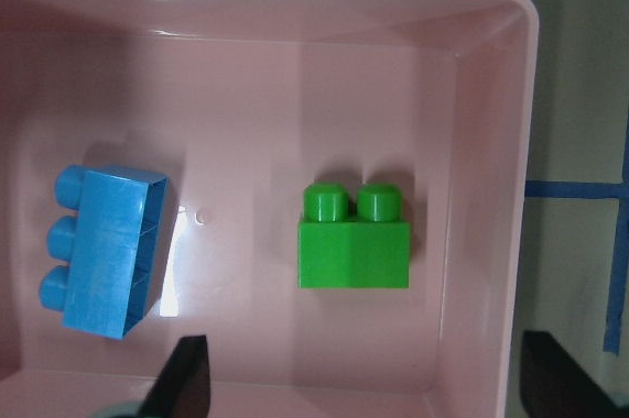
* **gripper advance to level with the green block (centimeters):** 12.8
